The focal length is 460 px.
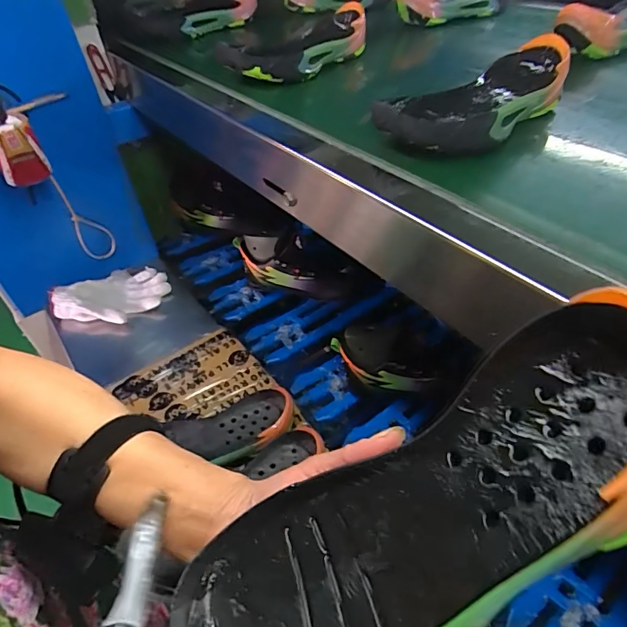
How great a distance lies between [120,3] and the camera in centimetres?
79.2

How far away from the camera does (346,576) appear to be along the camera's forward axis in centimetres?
22.0

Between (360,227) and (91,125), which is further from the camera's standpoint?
(91,125)

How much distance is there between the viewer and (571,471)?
17.7cm

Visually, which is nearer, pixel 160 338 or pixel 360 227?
pixel 360 227

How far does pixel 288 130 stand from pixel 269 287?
1.444ft

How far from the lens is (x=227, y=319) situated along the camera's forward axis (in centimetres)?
87.1

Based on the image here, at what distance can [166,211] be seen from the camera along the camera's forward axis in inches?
39.68

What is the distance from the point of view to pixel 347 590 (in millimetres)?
216

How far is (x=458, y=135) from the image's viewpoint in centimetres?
38.0

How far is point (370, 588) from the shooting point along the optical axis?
0.210m

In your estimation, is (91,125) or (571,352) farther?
(91,125)

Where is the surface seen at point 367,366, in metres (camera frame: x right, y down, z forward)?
(0.080, 0.078, 0.675)

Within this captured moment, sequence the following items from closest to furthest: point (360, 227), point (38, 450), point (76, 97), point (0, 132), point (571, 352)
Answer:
point (571, 352)
point (38, 450)
point (360, 227)
point (0, 132)
point (76, 97)

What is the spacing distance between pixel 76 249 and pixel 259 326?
367mm

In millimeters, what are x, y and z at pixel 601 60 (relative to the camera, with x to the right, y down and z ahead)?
(379, -333, 582)

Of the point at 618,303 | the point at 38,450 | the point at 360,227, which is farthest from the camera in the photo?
the point at 360,227

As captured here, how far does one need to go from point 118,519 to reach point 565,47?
22.85 inches

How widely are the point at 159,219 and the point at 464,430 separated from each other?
3.034ft

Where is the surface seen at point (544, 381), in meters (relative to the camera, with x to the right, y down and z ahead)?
(0.102, 0.030, 0.199)

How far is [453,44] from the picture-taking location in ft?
2.342

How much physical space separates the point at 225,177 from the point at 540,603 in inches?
34.99

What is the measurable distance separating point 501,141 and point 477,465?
0.324 m
